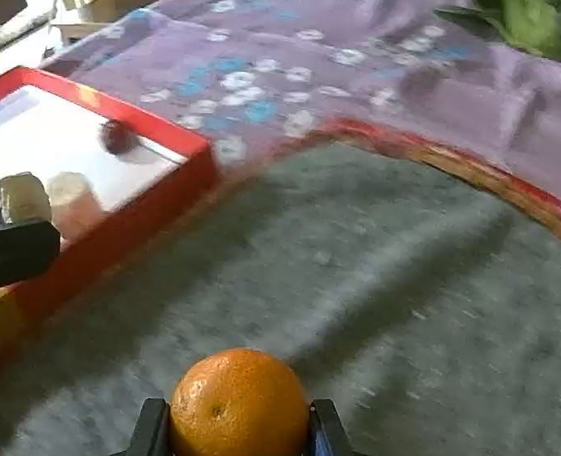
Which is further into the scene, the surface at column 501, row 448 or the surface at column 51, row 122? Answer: The surface at column 51, row 122.
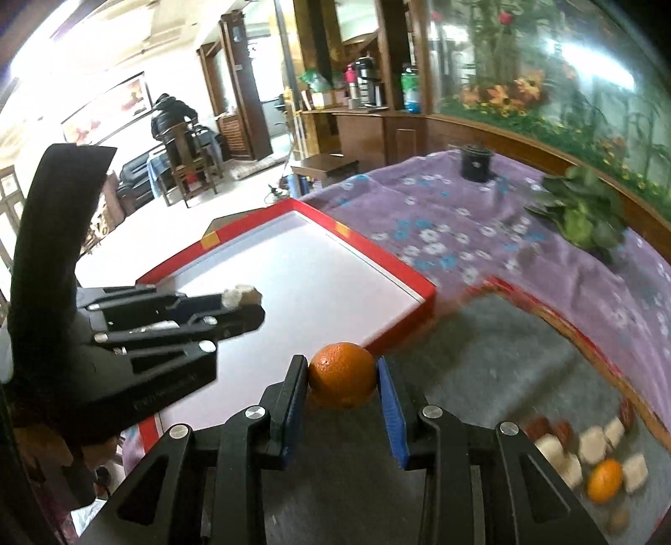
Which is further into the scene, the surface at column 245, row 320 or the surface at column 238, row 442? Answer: The surface at column 245, row 320.
